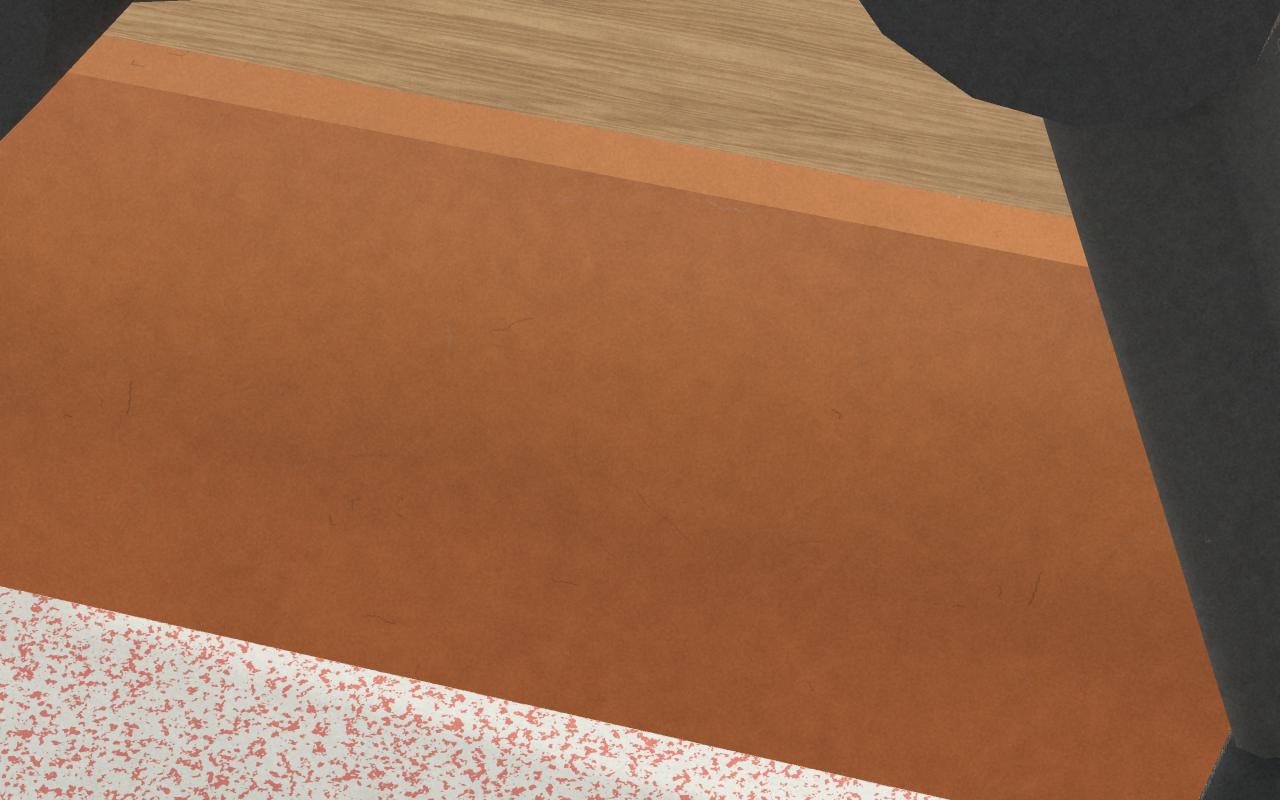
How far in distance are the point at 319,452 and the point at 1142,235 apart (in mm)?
473

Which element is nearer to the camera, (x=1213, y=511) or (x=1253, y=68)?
(x=1253, y=68)

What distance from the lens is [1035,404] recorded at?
108.0cm

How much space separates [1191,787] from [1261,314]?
429 millimetres

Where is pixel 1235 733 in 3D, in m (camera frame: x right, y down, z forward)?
(0.139, 0.078, 0.864)

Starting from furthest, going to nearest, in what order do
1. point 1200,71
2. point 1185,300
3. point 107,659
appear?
point 107,659
point 1185,300
point 1200,71

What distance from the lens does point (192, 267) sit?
1148mm

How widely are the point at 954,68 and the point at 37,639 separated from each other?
0.451 m

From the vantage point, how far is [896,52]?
2706 millimetres

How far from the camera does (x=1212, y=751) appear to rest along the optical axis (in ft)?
3.784

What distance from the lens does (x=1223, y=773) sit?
0.863m

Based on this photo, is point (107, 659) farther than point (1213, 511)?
Yes

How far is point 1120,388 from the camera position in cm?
106.6

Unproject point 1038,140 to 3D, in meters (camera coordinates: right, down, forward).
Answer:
(0.283, -0.184, 2.630)

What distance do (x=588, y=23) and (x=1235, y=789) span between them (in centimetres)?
192.7

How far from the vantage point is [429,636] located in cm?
122.9

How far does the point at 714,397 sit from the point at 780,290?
0.169 feet

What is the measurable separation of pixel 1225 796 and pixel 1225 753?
0.81 inches

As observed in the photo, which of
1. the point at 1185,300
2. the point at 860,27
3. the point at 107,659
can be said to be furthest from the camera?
the point at 860,27

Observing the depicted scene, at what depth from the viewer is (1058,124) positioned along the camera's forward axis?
766 mm

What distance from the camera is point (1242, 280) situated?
760 millimetres

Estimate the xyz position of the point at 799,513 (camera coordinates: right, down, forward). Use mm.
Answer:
(49, 35, 1139)

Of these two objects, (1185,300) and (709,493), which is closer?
(1185,300)
